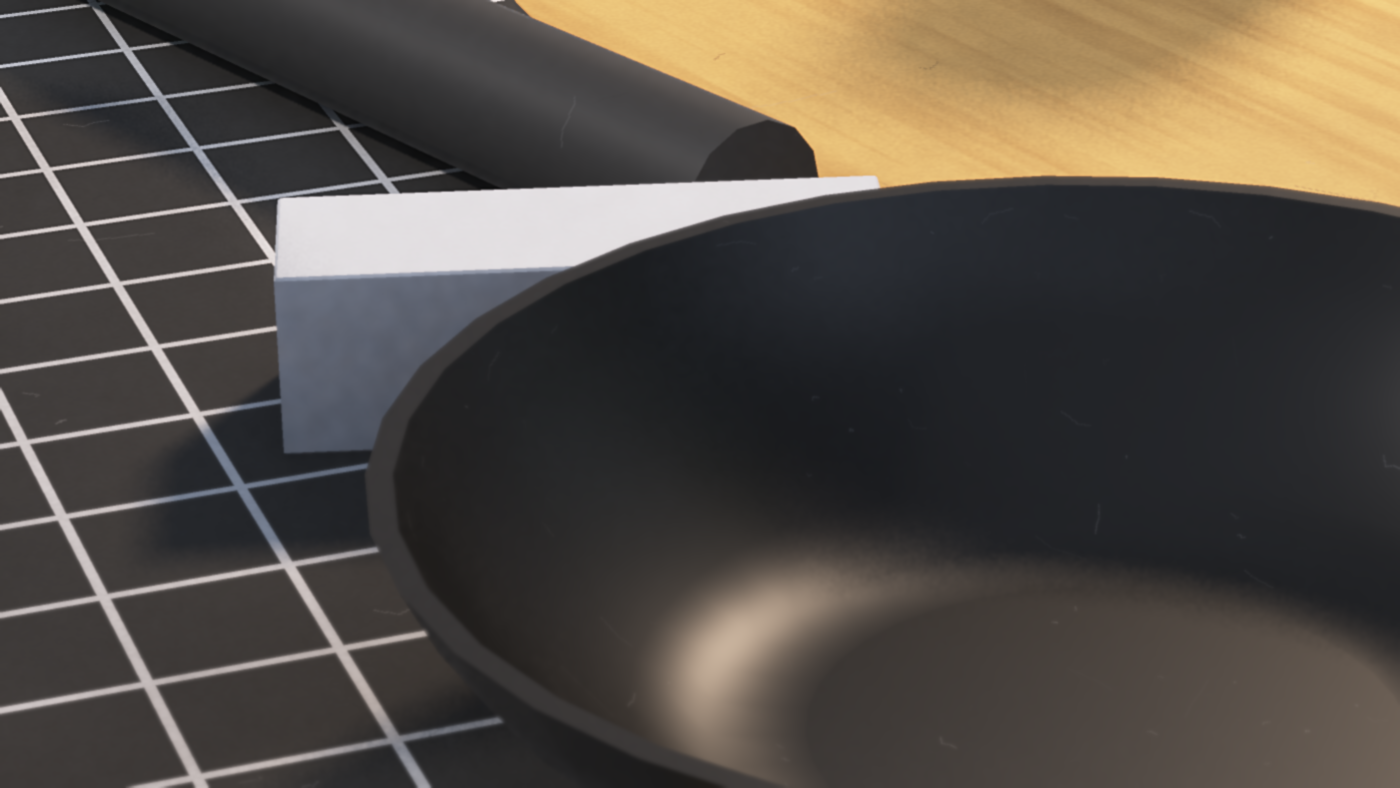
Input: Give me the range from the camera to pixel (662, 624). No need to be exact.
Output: 49 centimetres
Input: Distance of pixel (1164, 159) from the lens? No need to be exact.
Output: 64 centimetres
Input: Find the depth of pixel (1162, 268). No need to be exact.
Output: 53 centimetres
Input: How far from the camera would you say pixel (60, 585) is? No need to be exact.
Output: 52 centimetres
